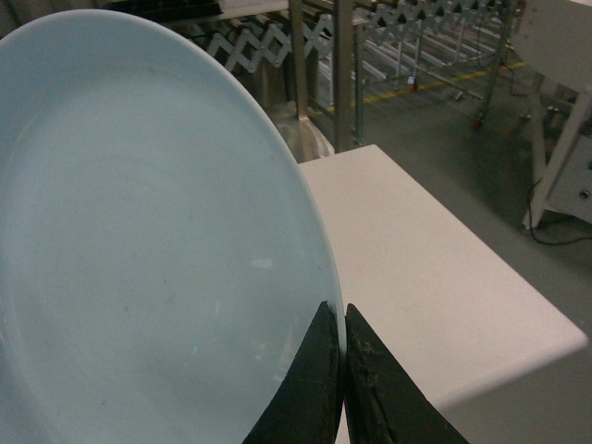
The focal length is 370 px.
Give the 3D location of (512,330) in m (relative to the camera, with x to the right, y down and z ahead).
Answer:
(0.238, 0.113, 0.415)

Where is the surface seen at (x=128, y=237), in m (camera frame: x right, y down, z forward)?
(-0.062, 0.002, 0.131)

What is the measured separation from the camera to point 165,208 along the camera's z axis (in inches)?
4.91

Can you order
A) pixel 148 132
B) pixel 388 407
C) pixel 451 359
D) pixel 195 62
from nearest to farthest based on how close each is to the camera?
pixel 388 407 < pixel 195 62 < pixel 148 132 < pixel 451 359

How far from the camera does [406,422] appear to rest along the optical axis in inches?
2.48

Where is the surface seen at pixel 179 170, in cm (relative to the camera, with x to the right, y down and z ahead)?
(-3.9, -1.9, 12.0)

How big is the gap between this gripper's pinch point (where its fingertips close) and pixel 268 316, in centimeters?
2.0

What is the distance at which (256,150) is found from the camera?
0.318 feet

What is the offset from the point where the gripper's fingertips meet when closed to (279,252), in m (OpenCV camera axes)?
(-0.015, -0.017, 0.002)

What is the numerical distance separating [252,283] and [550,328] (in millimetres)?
432

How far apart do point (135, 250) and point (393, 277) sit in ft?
1.330

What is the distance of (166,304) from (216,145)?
0.058 m

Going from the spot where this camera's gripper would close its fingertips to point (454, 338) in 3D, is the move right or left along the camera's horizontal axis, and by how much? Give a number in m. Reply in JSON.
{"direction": "right", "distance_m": 0.163}

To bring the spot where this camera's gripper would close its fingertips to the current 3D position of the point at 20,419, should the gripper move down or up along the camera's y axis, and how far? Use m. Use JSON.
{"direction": "down", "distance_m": 0.052}

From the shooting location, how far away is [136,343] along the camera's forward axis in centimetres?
13.6

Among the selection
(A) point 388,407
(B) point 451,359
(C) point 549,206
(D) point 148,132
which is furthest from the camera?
(C) point 549,206

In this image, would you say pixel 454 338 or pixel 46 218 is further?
pixel 454 338

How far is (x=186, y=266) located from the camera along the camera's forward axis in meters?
0.124

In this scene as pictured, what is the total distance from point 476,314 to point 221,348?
0.393m

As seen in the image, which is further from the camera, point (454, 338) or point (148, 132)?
point (454, 338)

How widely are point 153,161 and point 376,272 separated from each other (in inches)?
16.20

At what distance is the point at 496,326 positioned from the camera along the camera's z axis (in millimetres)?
421

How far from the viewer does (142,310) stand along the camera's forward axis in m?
0.133

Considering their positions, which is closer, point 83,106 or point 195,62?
point 195,62

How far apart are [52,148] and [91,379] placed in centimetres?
8.9

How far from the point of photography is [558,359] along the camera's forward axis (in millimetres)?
394

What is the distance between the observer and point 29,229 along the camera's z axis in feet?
0.470
